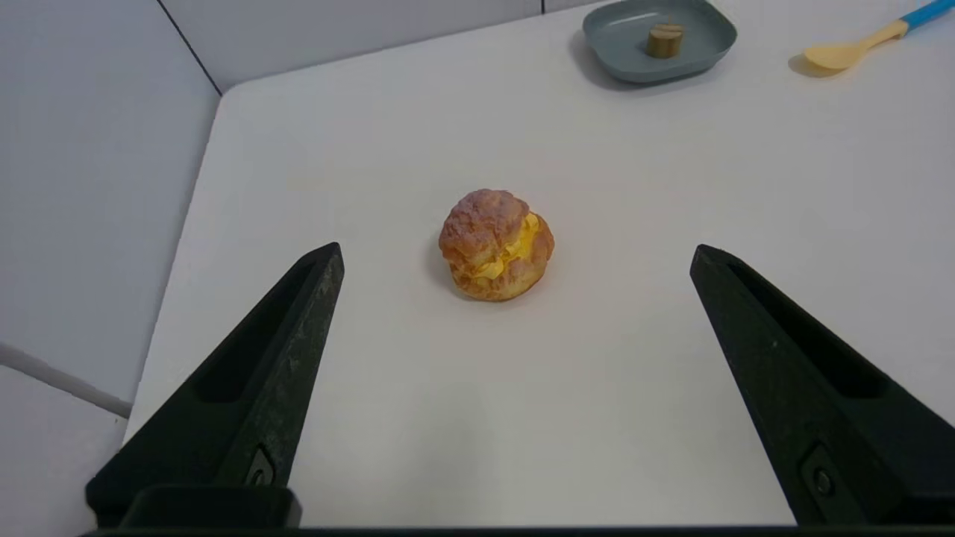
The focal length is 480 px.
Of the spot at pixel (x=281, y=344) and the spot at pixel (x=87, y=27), the spot at pixel (x=281, y=344) is higher.
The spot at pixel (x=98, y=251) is 6.2 cm above the work surface.
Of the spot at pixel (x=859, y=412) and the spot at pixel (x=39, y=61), the spot at pixel (x=39, y=61) is lower.
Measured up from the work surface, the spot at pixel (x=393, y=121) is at 0.0 cm.
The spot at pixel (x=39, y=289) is 8.8 cm above the work surface.
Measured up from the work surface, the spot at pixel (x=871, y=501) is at 20.4 cm.
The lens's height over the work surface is 28.5 cm.
